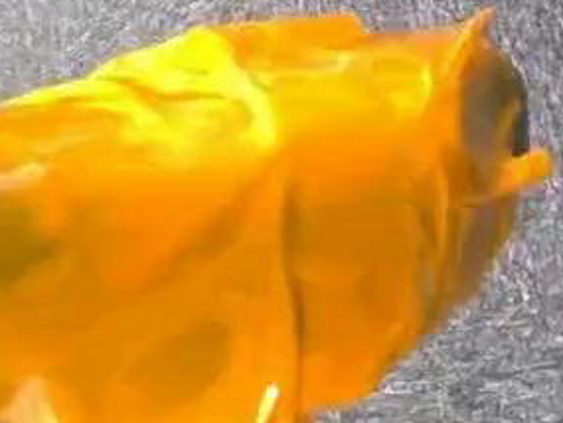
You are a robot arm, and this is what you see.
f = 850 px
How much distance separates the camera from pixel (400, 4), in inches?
27.3

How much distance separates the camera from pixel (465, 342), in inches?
25.5

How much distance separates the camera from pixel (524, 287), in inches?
24.3

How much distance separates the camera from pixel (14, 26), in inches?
43.4

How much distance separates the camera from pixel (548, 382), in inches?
23.7

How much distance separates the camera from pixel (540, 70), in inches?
24.1

